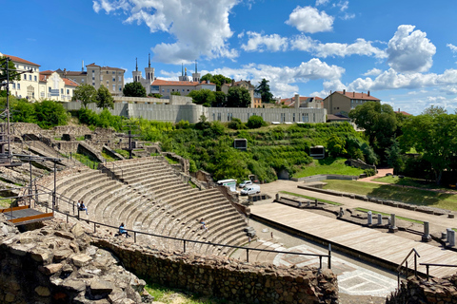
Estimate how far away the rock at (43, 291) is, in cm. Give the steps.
Edge pixels: (34, 290), (50, 292)
Physical span ≈ 36.1 cm
Span in pixels = √((50 - 34)² + (292 - 290)²) = 16 px
Focal length ≈ 310 px
Depth = focal length · physical span / span in pixels = 310 · 36.1 / 16 = 699.4 cm
